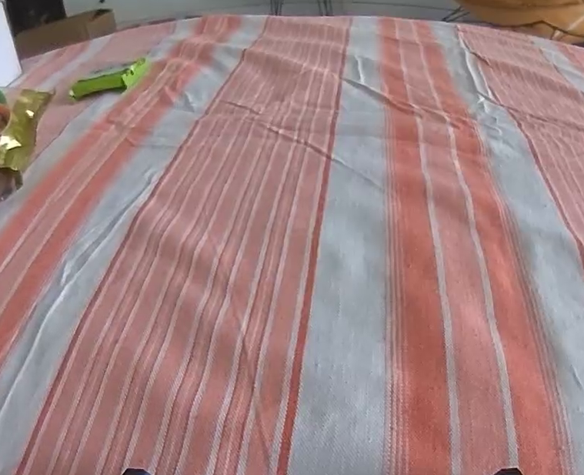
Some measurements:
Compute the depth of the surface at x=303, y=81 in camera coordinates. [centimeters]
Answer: Approximately 31.5 centimeters
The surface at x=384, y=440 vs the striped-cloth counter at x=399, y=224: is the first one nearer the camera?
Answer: Yes
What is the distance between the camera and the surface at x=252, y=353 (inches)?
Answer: Approximately 5.6 inches
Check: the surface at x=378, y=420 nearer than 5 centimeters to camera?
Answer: No
